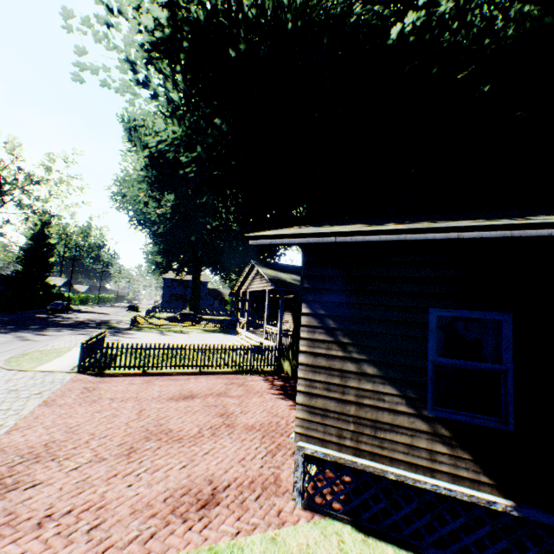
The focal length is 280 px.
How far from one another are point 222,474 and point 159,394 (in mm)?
5316

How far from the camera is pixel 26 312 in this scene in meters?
36.7

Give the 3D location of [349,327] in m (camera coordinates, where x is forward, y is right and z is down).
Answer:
(4.79, 1.25, 0.88)

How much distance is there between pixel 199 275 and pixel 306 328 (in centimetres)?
4828

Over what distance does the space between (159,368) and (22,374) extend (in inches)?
196

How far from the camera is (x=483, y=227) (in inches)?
121

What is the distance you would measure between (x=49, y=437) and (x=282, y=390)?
24.2 ft

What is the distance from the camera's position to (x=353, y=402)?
4617 millimetres

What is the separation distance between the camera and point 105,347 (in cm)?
1216

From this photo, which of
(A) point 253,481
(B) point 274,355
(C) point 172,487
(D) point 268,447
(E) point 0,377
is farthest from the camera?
(B) point 274,355

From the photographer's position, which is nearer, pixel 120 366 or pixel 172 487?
pixel 172 487

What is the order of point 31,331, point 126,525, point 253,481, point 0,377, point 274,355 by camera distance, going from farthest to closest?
point 31,331, point 274,355, point 0,377, point 253,481, point 126,525

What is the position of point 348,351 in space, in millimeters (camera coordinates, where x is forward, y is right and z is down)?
(4750, 1225, 1269)

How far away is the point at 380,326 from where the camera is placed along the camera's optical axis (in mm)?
4590

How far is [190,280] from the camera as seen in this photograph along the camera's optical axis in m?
65.5

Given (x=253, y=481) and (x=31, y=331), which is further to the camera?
(x=31, y=331)

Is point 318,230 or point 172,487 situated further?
point 172,487

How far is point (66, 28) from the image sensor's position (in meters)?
8.67

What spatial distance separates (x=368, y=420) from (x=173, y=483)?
379 centimetres

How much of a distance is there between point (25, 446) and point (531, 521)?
30.0 ft

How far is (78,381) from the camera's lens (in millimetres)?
10633

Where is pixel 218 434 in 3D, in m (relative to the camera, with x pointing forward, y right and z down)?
(7.16, -1.51, 4.08)

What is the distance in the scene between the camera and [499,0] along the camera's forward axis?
7418mm
